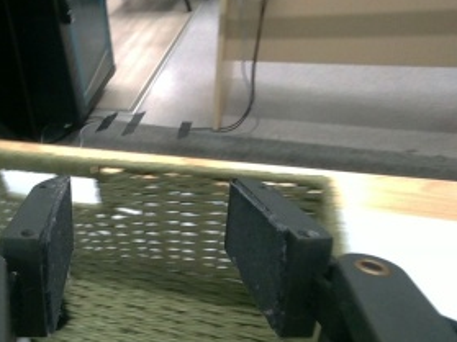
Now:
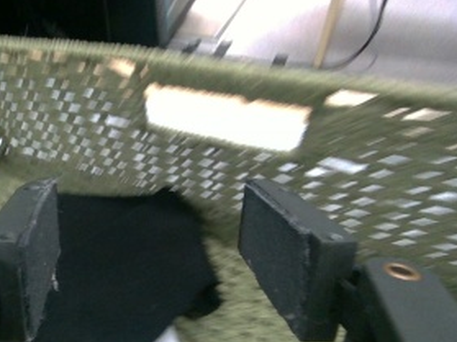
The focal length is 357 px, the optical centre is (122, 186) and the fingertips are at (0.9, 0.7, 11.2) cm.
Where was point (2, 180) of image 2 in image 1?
out of view
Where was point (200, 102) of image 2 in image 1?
[35, 177]
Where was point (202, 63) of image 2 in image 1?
[27, 153]
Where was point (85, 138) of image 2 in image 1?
out of view
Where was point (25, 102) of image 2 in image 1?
out of view
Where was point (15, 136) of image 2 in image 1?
out of view
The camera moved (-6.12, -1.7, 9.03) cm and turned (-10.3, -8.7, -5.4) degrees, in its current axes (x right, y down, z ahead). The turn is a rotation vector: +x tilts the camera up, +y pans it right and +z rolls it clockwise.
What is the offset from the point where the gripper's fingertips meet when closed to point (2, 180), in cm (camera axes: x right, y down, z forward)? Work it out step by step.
Same point in image 1: out of view, so can't triangulate
Estimated depth ≈ 29.5 cm
Right of the camera = (x − centre x) × depth ÷ focal length = (2 − 122) × 29.5 ÷ 357 = -9.9 cm
Down from the camera = (y − centre y) × depth ÷ focal length = (180 − 186) × 29.5 ÷ 357 = -0.5 cm
Offset = (right, down, depth) − fingertips = (-9.9, -0.5, 29.5) − (0.9, 0.7, 11.2) = (-10.8, -1.2, 18.3) cm
Is that point where the fingertips would close? no
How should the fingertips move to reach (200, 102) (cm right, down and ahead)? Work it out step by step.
Same point in image 1: (35, 177)
Lens distortion: small
Without the rotation = (35, 177) rotated by (10.3, 8.7, 5.4) degrees = (94, 107)
Shift in x = 94 − 200 = -106 px
Pixels from centre = 94 − 122 = -28 px
Depth = (focal length × move right − pixels from centre × move ahead) ÷ shift = (357 × (-6.12) − (-28) × 9.03) ÷ (-106) = (-2184.84 − (-252.84)) ÷ (-106) = -1932 ÷ (-106) = 18.2 cm
Right of the camera = (x − centre x) × depth ÷ focal length = (200 − 122) × 18.2 ÷ 357 = 4.0 cm
Down from the camera = (y − centre y) × depth ÷ focal length = (102 − 186) × 18.2 ÷ 357 = -4.3 cm
Offset = (right, down, depth) − fingertips = (4.0, -4.3, 18.2) − (0.9, 0.7, 11.2) = (3.1, -5.0, 7.0) cm
Is that point where the fingertips would close? no
